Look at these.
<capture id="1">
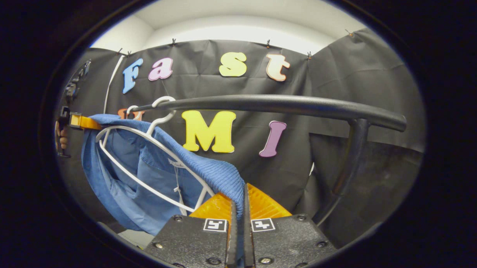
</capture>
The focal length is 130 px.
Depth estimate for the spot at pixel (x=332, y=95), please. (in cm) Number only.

60.8

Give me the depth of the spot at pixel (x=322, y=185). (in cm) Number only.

64.2

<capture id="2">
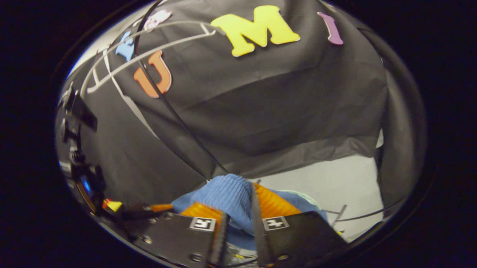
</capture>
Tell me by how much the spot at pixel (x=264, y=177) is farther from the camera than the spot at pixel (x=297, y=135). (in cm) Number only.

27.1

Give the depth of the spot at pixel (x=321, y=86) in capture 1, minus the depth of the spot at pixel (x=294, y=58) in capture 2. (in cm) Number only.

27.1

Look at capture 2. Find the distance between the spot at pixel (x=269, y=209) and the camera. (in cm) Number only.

8.1

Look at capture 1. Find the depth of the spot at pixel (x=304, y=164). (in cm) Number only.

83.5

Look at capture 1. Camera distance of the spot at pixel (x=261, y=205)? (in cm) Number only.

8.8

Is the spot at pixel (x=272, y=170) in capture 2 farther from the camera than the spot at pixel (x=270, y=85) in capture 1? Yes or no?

yes

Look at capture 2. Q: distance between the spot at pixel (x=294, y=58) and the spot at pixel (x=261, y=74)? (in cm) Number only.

19.9

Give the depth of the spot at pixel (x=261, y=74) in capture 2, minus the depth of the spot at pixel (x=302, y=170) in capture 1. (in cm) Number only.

-28.9

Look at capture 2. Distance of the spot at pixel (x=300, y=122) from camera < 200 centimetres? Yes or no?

yes

